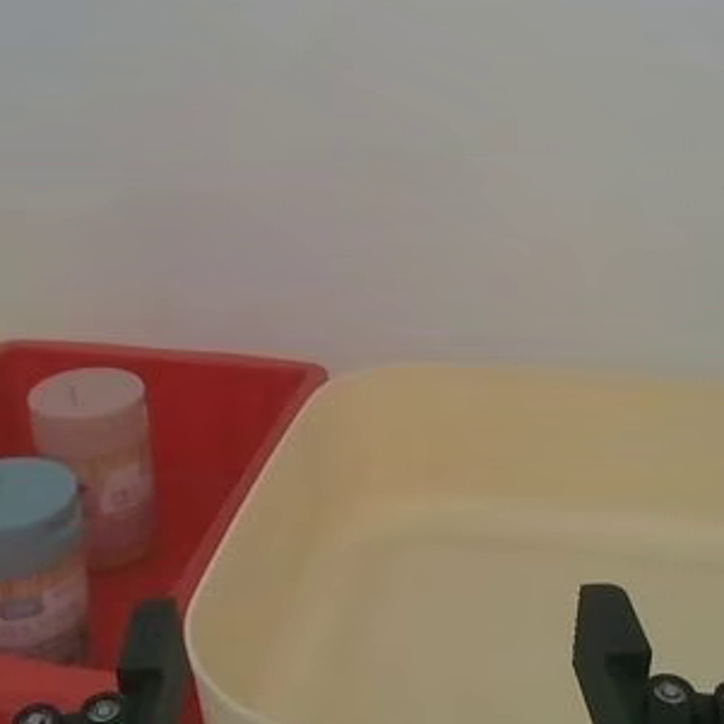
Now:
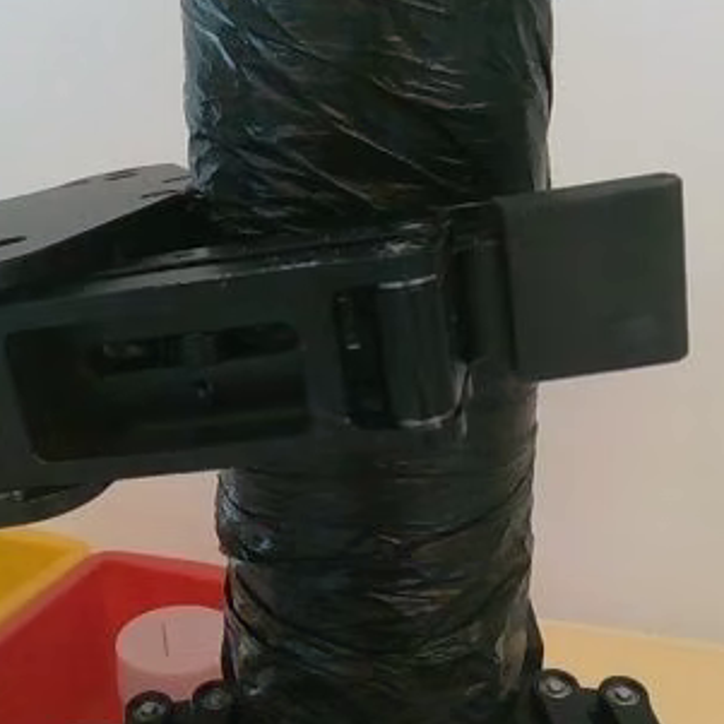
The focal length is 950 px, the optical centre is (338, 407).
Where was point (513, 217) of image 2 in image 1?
moved
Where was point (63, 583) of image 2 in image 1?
out of view
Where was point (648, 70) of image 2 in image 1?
out of view
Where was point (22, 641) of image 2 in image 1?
out of view
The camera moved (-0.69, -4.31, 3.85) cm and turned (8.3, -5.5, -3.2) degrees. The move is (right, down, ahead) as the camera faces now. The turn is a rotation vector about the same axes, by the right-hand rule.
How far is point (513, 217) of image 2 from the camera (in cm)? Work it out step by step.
Same point in image 1: it moved, so can't triangulate
Depth by eye ~ 9.4 cm
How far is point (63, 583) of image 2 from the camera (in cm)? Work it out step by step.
Same point in image 1: out of view, so can't triangulate
Depth by eye ~ 43.9 cm
